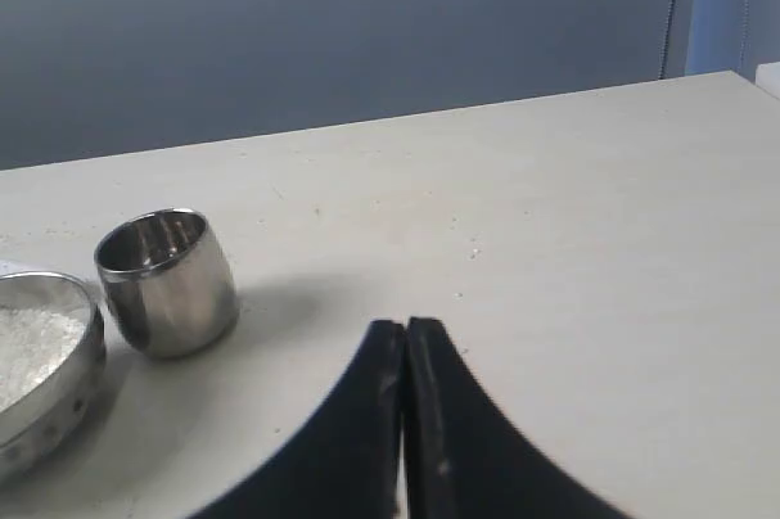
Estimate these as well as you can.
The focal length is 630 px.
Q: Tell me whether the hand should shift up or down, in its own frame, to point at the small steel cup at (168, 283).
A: down
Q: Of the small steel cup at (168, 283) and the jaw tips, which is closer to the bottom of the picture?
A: the jaw tips
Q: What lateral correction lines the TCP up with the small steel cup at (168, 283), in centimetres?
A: 13.6cm left
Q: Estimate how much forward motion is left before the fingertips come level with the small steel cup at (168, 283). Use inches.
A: 8.9in
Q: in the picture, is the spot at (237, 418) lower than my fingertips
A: yes
